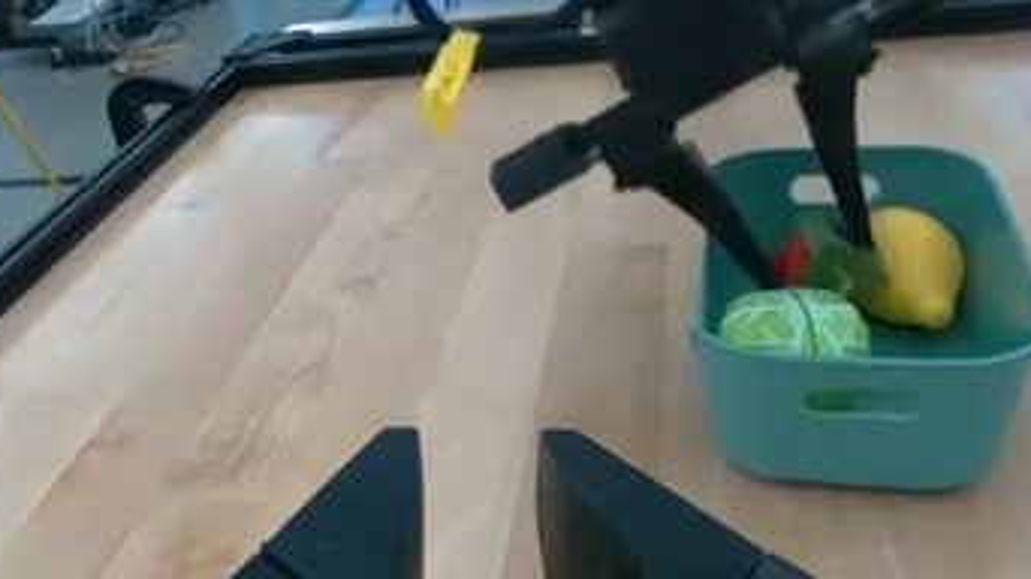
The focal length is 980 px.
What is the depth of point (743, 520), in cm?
32.0
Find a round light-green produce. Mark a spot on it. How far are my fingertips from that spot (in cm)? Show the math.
Where the fingertips would meet: at (487, 483), depth ≈ 11.0 cm
Round light-green produce: at (782, 321), depth ≈ 33.7 cm
Ahead = object depth − fingertip depth = 33.7 − 11.0 = 22.7 cm
Right of the fingertips ≈ 12.3 cm
Down from the fingertips ≈ -1.6 cm
Total distance = √(ahead² + right² + down²) = √(22.7² + 12.3² + (-1.6)²) = 25.9 cm
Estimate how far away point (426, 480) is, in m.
0.362
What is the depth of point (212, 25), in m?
3.852
